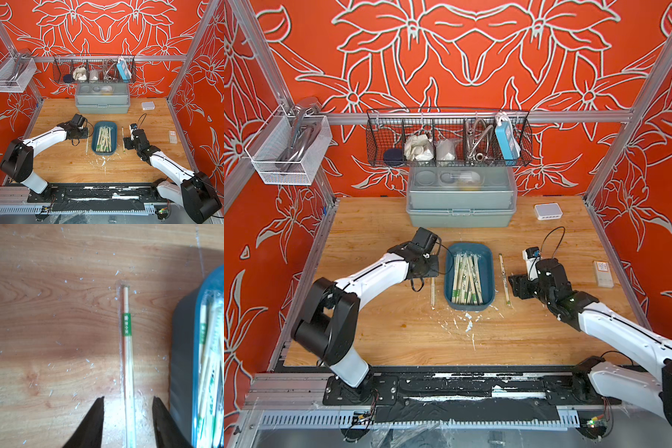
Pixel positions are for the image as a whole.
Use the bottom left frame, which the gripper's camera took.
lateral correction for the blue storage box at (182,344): Right.
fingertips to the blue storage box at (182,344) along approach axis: 52 mm.
